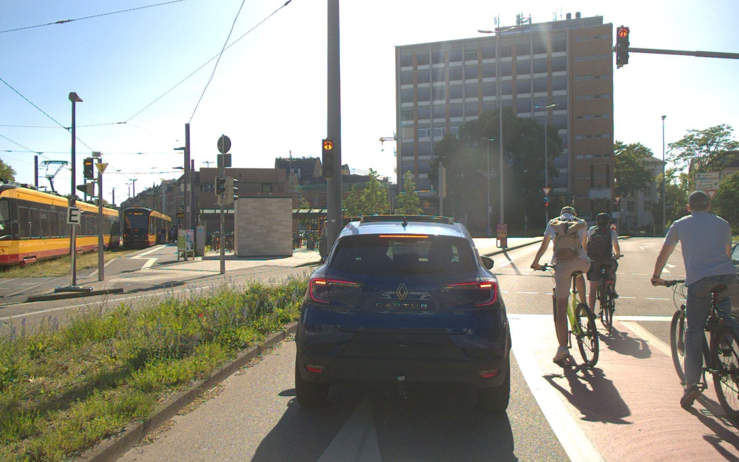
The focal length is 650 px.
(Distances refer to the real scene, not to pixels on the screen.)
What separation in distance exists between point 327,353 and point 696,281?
3.28 m

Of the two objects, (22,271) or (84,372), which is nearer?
(84,372)

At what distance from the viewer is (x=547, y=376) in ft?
22.0

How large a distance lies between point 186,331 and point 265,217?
24.8 m

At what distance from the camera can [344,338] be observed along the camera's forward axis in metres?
4.97

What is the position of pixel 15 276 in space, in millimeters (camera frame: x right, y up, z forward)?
(-12285, -1494, 22482)

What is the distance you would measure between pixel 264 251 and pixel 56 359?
25.9 metres

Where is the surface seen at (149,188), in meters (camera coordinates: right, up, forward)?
(-21.95, 4.00, 64.57)

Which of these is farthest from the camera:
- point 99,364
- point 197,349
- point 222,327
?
point 222,327

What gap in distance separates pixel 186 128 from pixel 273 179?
33343mm

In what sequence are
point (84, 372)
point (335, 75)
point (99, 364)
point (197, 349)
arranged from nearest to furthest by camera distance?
point (84, 372) → point (99, 364) → point (197, 349) → point (335, 75)

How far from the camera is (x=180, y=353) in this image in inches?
268

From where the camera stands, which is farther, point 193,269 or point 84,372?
point 193,269

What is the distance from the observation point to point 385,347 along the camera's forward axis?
4.98 m

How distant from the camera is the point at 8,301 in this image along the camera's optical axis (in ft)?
48.0

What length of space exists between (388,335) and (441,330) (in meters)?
0.43

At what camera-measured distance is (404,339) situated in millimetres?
4988

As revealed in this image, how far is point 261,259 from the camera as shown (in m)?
28.5

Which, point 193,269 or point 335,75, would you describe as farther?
point 193,269

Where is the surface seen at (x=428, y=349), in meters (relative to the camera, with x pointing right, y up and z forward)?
(0.45, -0.87, 4.96)

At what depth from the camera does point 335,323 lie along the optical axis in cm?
510

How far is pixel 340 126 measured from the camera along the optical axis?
14.4 metres

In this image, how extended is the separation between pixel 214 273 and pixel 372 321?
708 inches
